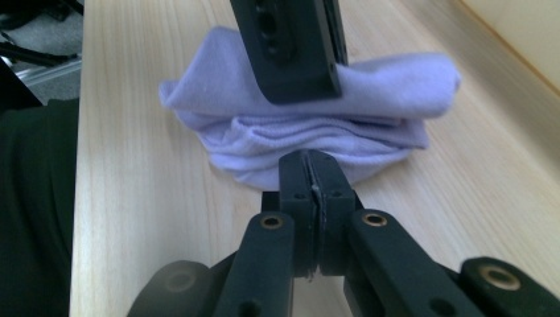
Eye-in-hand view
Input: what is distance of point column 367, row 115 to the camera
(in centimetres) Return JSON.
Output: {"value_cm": 8.9}
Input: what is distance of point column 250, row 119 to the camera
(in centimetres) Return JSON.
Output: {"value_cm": 10.1}
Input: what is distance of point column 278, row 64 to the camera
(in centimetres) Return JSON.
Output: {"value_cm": 8.0}
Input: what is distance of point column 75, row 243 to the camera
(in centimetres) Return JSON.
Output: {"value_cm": 11.8}
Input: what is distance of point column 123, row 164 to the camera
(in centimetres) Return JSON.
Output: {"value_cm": 13.5}
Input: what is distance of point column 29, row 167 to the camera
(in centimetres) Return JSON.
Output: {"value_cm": 22.3}
